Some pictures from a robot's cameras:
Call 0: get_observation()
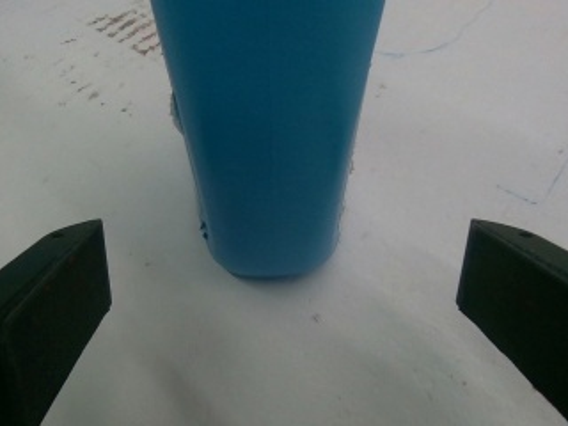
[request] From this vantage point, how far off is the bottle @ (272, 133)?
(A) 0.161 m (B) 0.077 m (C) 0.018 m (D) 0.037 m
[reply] B
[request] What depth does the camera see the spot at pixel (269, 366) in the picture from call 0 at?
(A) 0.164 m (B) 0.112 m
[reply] B
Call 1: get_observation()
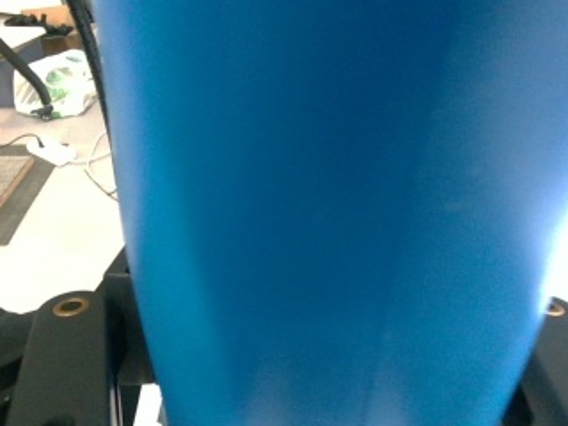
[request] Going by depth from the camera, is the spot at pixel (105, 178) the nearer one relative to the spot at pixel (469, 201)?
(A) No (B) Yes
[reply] A
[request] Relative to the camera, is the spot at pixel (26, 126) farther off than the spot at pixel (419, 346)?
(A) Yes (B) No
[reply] A
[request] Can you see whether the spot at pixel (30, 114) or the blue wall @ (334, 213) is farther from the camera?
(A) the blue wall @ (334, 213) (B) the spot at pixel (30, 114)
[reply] B
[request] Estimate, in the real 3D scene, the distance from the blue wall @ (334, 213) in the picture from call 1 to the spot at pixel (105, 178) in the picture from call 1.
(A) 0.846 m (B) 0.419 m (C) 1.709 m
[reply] C
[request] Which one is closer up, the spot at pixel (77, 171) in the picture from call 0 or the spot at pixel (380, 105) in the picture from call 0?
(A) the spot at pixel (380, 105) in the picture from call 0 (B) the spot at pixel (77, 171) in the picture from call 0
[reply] B
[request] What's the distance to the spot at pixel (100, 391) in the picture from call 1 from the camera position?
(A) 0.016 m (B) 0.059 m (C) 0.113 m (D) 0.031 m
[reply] B
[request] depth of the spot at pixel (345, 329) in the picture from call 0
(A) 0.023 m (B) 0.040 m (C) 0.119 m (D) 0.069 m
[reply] C
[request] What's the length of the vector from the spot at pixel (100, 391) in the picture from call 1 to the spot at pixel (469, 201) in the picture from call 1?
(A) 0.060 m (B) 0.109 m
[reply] A
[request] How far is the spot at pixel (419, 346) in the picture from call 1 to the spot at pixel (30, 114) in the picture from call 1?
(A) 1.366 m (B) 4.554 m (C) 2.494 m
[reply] C
